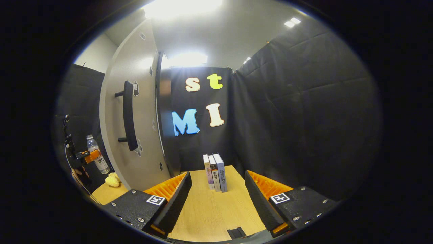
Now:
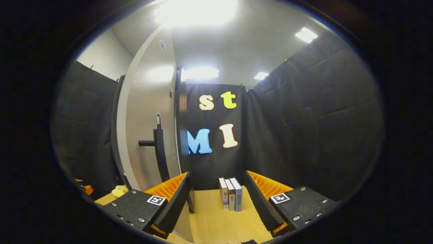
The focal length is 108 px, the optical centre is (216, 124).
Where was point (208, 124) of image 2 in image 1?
[194, 105]
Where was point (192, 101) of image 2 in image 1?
[178, 84]
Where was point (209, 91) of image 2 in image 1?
[196, 74]
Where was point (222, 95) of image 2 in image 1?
[208, 77]
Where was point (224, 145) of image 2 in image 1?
[211, 124]
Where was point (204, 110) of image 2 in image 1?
[190, 92]
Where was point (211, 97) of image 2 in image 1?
[197, 79]
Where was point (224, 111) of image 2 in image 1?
[210, 92]
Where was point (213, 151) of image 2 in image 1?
[200, 131]
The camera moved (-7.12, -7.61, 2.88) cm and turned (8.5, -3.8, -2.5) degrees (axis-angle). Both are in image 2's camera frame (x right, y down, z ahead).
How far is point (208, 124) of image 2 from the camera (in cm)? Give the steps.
In image 1: (194, 105)
Lens distortion: small
With the camera's turn undone = (194, 105) rotated by (-8.5, 3.8, 2.5) degrees = (202, 121)
Parallax in x = 202 - 208 = -6 px, too small to triangulate
Depth by eye ~ 120.1 cm
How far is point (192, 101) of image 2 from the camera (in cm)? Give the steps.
In image 1: (178, 84)
Lens distortion: too large to triangulate
Depth by eye ~ 126.7 cm
